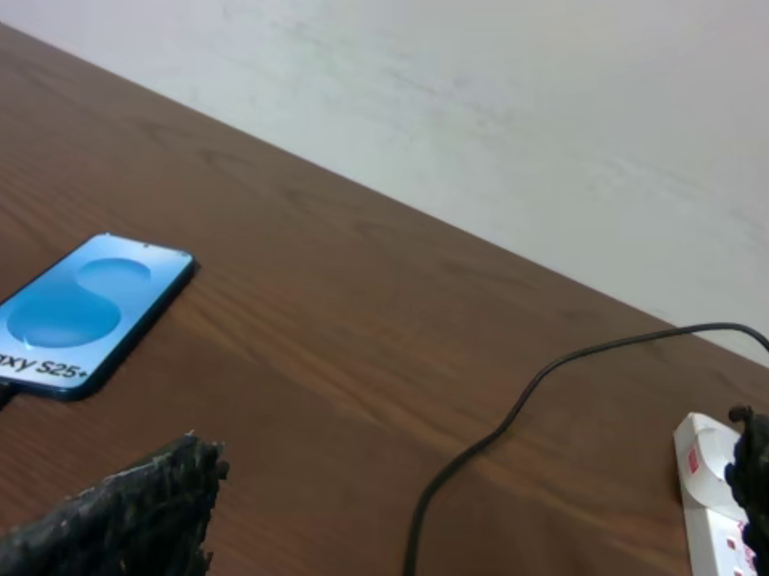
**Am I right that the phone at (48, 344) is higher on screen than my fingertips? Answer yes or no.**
Yes.

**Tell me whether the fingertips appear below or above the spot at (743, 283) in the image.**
The fingertips appear below the spot at (743, 283) in the image.

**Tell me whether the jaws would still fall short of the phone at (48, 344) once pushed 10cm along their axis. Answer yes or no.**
yes

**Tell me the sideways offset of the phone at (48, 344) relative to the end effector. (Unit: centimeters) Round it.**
Should be 23cm to the left.

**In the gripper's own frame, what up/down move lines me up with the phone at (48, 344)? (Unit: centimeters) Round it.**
Move the gripper 8cm down.

